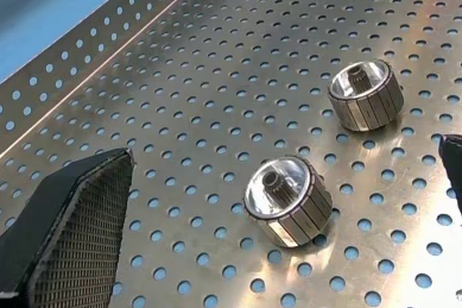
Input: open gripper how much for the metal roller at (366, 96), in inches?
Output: 1.5 in
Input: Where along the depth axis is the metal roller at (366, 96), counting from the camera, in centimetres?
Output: 24.5 cm
